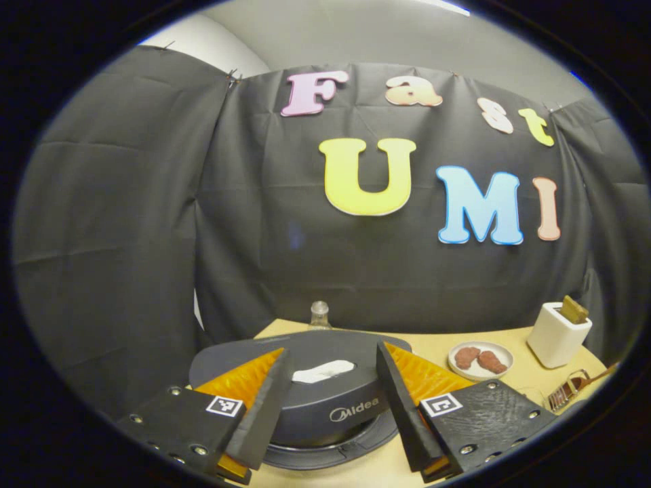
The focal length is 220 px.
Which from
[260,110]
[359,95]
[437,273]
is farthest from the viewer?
[260,110]

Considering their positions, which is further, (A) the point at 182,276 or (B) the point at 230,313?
(B) the point at 230,313

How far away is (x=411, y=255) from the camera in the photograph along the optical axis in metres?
0.693

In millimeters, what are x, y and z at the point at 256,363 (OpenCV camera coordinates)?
(-49, 94, 124)

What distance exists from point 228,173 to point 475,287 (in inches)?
43.02

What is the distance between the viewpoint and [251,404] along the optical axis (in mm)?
76

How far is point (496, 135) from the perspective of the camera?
24.09 inches

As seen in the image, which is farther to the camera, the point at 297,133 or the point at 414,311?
the point at 297,133

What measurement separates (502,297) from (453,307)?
23.3cm

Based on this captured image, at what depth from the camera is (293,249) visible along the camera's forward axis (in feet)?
2.504

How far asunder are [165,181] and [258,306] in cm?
69.9

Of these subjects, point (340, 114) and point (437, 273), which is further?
point (340, 114)

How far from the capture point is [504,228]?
0.612m

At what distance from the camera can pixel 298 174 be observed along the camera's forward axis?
76.4 centimetres

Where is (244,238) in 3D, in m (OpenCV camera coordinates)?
(-0.312, -0.023, 0.794)

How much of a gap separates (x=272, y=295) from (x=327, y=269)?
24.2cm

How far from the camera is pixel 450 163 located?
66.4cm

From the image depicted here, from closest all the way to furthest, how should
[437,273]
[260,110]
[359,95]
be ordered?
1. [437,273]
2. [359,95]
3. [260,110]

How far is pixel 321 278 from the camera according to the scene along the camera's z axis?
29.48 inches

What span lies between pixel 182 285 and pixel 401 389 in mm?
914

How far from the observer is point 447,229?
667mm

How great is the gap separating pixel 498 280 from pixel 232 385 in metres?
0.887

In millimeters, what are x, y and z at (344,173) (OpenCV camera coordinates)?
(65, -285, 729)
